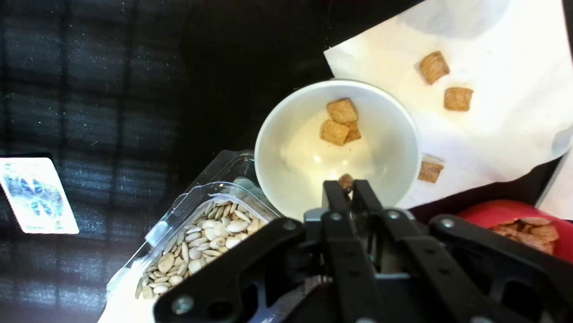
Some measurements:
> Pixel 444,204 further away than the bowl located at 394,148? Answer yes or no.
yes
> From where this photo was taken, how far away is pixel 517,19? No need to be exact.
about 24 cm
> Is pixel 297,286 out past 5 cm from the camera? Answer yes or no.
yes
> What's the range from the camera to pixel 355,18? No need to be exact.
about 25 cm
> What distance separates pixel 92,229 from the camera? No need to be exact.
about 35 cm
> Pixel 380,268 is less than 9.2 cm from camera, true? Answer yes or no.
no
